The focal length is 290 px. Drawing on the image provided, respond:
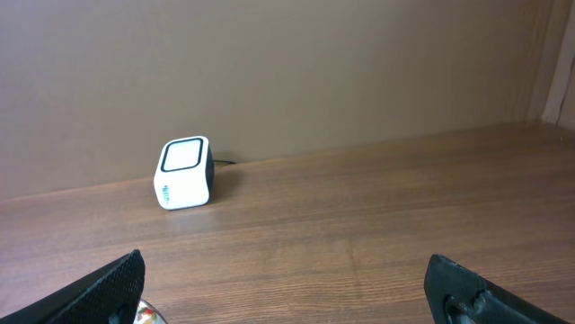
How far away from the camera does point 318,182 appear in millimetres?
516

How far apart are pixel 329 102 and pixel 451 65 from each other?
9.75 inches

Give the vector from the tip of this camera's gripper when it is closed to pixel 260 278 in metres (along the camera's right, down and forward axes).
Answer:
(-0.027, 0.101, 0.243)

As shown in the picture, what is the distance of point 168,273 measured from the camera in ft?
1.207

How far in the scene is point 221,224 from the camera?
0.446 metres

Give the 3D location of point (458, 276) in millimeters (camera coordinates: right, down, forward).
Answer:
(46, 31, 77)

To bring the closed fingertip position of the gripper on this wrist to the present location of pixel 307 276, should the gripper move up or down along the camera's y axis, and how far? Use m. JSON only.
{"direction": "down", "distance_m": 0.096}

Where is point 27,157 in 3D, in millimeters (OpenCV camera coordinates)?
(-556, -9, 624)

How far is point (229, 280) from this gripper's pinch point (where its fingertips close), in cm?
27.6

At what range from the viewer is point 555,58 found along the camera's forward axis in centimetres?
56.8

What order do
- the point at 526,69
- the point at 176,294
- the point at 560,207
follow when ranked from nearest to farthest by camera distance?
the point at 176,294
the point at 560,207
the point at 526,69

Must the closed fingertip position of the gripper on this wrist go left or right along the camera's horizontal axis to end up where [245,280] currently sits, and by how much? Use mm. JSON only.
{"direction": "left", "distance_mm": 45}

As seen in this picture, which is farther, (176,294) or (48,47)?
(48,47)

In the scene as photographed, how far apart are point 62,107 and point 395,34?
66.9 centimetres

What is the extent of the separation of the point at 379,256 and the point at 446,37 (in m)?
0.445

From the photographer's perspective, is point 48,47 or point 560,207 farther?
point 48,47

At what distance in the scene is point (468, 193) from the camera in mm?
425

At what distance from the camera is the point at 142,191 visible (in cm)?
58.7

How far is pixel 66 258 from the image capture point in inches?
16.74

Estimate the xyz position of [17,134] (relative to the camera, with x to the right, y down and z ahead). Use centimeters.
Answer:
(-55.7, -5.5, 60.2)

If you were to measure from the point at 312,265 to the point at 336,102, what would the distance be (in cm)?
35.4

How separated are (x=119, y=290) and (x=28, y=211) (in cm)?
69.0

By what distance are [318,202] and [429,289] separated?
369 millimetres

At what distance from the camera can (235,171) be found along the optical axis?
0.609 meters

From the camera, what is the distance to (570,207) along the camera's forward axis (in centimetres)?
36.8

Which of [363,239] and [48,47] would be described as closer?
[363,239]

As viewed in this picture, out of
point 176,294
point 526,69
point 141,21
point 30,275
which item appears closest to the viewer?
point 176,294
